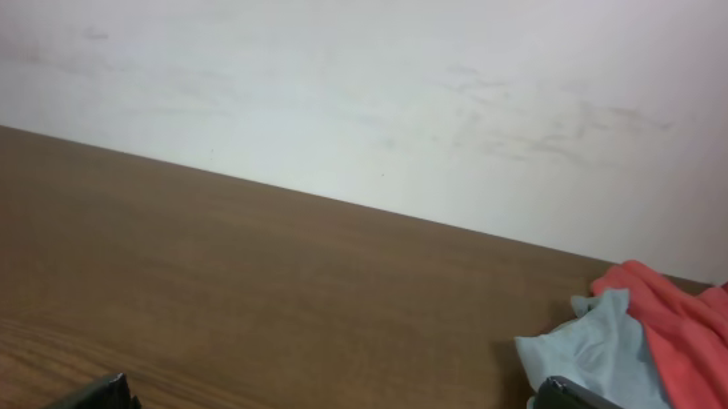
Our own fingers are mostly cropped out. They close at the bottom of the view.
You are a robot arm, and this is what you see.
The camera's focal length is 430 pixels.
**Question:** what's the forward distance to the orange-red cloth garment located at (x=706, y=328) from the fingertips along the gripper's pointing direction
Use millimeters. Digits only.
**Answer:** 244

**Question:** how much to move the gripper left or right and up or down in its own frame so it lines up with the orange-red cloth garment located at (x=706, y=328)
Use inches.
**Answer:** right by 13.0, down by 6.3

